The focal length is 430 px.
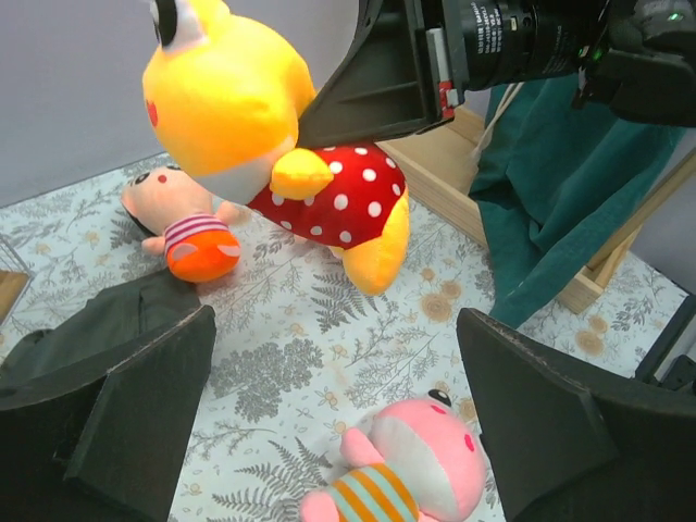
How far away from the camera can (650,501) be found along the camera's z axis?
0.202ft

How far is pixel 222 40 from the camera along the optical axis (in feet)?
0.657

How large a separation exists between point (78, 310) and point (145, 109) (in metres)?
0.314

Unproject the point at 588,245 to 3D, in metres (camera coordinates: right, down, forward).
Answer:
(0.260, -0.021, 0.441)

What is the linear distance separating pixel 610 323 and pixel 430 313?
0.908 feet

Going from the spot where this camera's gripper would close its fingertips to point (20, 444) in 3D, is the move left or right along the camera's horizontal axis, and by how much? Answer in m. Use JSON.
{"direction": "left", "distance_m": 0.043}

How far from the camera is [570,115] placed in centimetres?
49.4

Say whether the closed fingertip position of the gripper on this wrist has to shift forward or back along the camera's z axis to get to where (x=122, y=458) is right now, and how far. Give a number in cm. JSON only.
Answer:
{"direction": "back", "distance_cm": 6.3}

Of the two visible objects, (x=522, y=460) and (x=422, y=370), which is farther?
(x=422, y=370)

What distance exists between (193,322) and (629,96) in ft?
0.920

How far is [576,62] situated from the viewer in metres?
0.275

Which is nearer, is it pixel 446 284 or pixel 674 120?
pixel 674 120

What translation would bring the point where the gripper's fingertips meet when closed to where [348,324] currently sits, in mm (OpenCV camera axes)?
(13, 58, 396)

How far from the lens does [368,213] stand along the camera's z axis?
0.237 meters

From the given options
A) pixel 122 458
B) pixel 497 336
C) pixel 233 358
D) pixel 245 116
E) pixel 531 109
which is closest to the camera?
pixel 122 458

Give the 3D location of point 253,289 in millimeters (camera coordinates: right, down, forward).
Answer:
(-111, 32, 554)

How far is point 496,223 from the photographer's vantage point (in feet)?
2.044

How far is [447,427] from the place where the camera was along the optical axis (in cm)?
39.6

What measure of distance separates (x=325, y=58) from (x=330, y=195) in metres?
0.659

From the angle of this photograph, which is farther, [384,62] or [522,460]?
[384,62]

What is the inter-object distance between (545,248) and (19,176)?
2.326 feet

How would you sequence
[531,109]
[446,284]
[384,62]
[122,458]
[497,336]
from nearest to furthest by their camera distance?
[122,458], [497,336], [384,62], [531,109], [446,284]

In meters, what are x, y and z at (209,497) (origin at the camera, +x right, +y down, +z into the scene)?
(-0.125, 0.223, 0.405)

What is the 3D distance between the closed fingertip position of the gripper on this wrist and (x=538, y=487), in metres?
0.080

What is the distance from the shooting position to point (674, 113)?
254 mm

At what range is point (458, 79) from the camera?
0.780 feet

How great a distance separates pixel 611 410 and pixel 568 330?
1.978ft
